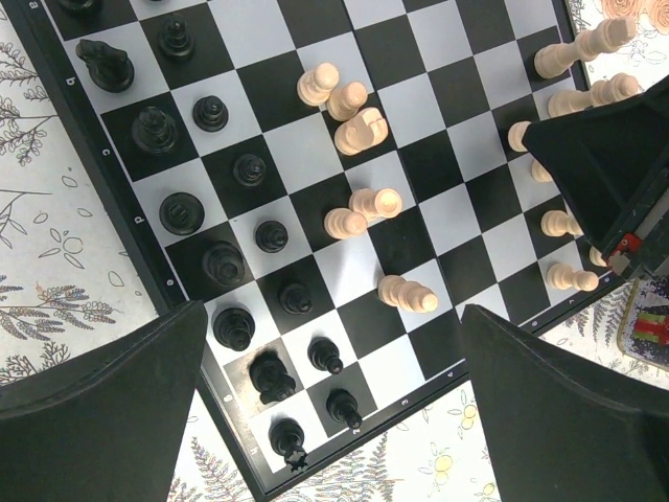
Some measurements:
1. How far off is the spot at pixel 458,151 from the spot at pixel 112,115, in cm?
17 centimetres.
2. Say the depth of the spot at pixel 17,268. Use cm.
20 centimetres.
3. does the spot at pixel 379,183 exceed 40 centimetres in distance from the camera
No.
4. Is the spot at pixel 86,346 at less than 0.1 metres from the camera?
No.
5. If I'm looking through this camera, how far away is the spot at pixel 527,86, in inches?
10 inches.
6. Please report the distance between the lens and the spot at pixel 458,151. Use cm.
25 centimetres.
